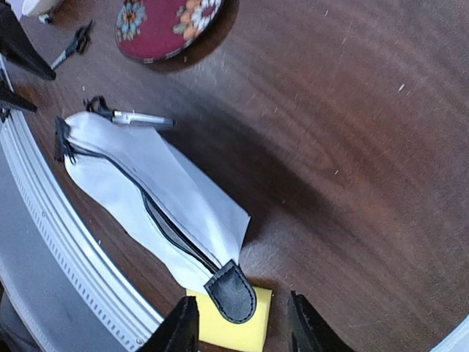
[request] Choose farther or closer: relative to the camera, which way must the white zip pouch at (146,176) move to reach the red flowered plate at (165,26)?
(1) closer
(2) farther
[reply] 2
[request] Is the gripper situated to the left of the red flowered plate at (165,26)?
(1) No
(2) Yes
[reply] 1
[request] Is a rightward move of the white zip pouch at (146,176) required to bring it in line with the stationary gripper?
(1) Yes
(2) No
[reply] 1
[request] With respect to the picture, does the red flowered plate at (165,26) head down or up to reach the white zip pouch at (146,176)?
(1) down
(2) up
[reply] 1
